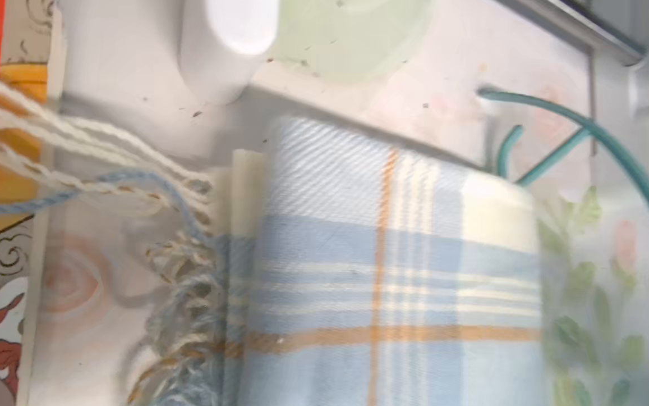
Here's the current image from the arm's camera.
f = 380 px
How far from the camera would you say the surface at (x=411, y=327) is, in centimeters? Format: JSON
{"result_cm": 17.3}
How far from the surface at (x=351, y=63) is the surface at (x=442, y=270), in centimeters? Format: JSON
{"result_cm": 12.6}
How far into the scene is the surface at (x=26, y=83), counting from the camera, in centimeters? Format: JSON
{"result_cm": 13.3}
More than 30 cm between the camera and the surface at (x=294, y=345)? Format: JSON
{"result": false}
